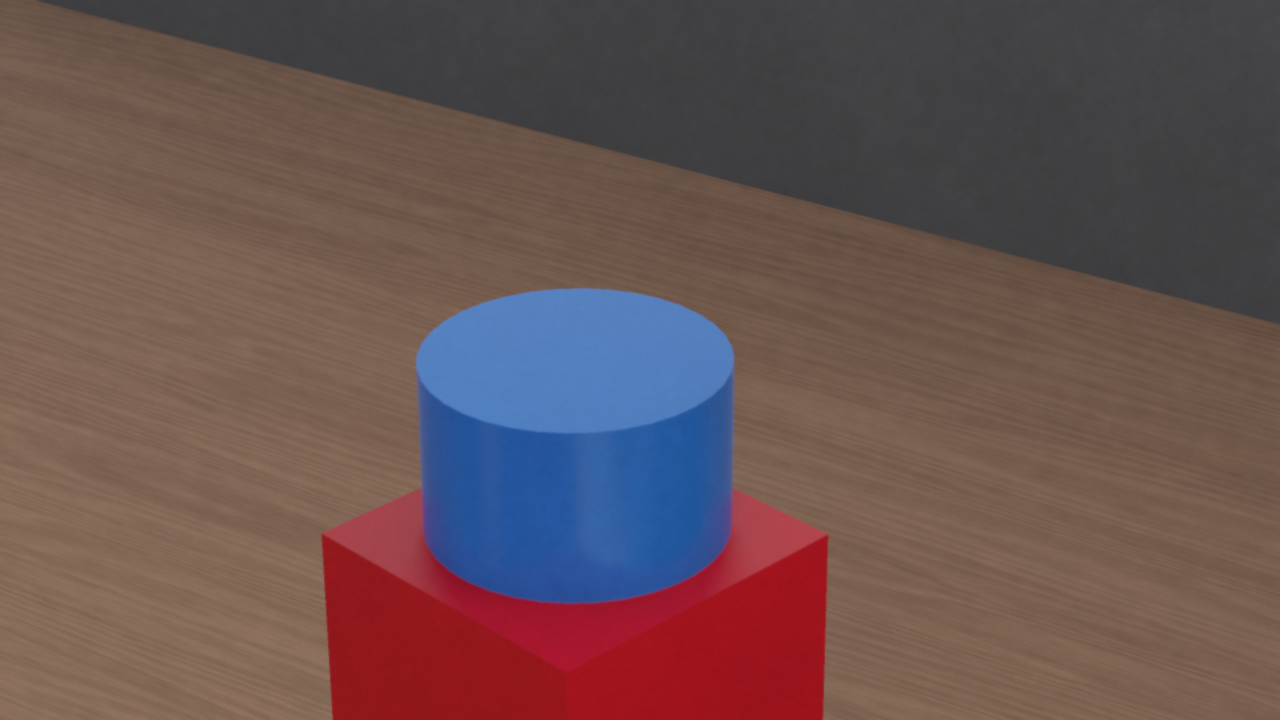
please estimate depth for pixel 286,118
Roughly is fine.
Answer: 1.04 m
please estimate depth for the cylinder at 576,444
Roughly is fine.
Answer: 0.37 m
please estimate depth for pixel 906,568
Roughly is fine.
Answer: 0.77 m
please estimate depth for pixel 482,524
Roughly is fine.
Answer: 0.38 m
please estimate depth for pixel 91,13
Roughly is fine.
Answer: 1.13 m
